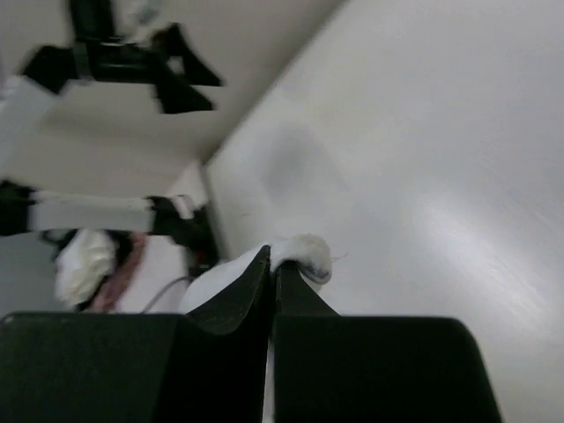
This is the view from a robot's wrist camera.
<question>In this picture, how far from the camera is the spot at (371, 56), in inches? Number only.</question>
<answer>24.6</answer>
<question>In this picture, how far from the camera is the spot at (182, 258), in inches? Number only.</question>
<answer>31.3</answer>
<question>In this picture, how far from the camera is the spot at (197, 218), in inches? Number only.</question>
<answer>31.4</answer>
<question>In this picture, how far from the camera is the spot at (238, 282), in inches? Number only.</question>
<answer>4.0</answer>
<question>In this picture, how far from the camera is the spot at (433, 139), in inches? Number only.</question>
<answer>18.7</answer>
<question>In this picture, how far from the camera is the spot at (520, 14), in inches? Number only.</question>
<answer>18.0</answer>
